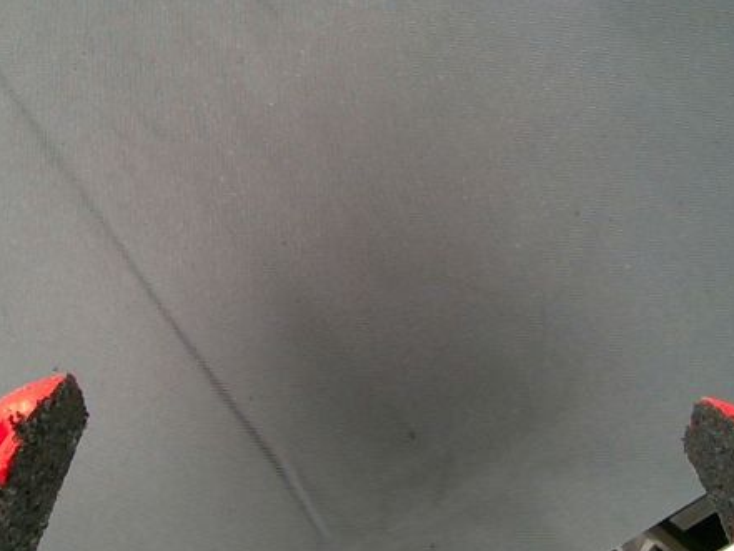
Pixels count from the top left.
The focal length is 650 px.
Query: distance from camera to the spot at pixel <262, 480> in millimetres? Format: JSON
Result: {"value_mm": 232}
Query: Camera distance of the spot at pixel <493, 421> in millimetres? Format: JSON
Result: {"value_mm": 239}
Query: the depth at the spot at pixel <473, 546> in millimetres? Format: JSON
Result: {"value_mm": 246}
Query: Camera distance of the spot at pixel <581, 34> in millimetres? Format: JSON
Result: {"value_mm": 220}
